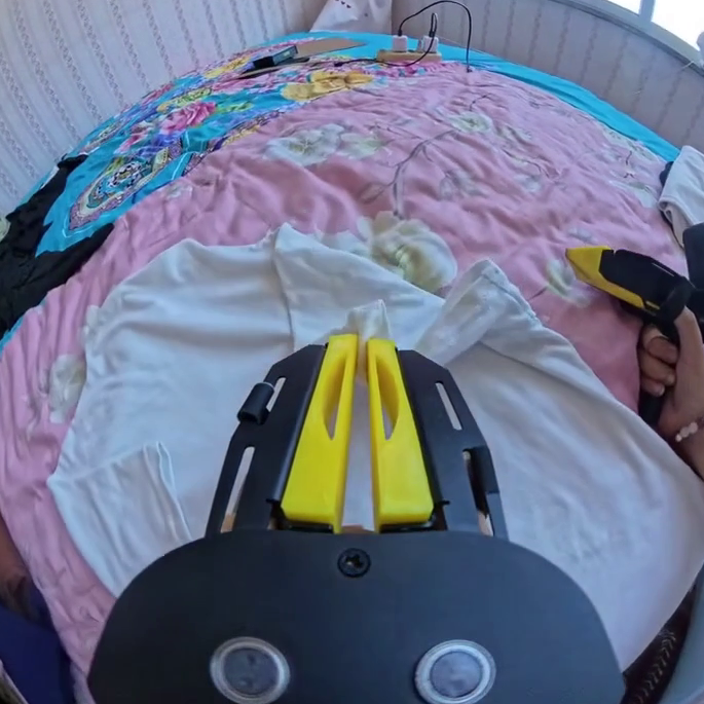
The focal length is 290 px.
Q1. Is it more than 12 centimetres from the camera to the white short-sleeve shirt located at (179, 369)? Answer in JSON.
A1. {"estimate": true}

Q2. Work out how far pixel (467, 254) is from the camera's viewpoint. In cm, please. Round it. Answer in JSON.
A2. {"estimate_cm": 26}

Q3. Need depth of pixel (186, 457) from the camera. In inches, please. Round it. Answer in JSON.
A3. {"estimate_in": 8}

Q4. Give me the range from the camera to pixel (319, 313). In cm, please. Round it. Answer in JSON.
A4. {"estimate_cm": 24}

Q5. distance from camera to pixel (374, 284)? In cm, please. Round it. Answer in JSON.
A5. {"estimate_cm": 25}

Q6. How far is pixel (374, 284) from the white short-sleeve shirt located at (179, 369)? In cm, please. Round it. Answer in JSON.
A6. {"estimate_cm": 19}

